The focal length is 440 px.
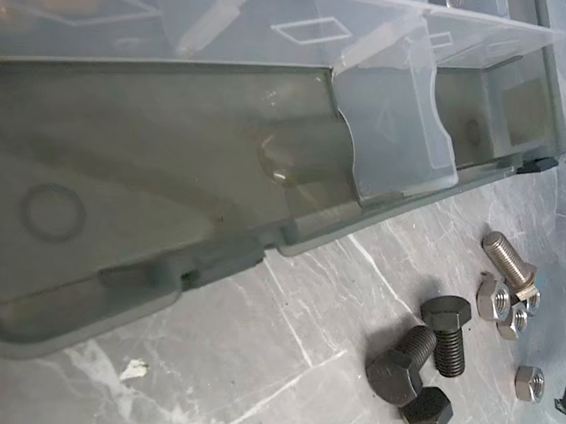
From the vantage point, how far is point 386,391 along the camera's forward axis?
0.652 feet

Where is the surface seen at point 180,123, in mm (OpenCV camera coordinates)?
(-33, -27, 170)

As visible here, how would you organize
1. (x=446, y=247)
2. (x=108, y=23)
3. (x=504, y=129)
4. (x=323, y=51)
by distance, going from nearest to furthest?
(x=108, y=23)
(x=323, y=51)
(x=446, y=247)
(x=504, y=129)

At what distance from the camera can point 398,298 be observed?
0.740ft

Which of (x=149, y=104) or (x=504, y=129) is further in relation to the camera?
(x=504, y=129)

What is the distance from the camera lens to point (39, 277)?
0.457 ft

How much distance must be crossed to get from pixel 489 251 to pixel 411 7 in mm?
174

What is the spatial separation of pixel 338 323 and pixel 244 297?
49 mm

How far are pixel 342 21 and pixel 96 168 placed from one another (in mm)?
90

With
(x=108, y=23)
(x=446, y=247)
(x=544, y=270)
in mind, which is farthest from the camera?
(x=544, y=270)

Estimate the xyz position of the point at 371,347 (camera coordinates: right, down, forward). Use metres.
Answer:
(0.044, 0.063, 0.210)

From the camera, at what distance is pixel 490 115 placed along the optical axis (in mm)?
294

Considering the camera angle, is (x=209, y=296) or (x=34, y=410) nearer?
(x=34, y=410)

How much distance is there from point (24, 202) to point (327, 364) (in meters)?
0.122

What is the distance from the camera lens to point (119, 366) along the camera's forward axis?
14.8cm

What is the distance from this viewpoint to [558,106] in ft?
0.859

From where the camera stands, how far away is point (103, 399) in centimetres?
14.4

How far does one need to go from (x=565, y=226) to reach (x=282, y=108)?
0.312m

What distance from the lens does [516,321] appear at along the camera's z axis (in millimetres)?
282

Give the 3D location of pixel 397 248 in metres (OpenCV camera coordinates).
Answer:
(0.062, 0.019, 0.230)

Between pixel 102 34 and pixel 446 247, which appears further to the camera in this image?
pixel 446 247

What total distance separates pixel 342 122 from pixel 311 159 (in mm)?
25

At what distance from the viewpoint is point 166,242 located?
0.526 feet
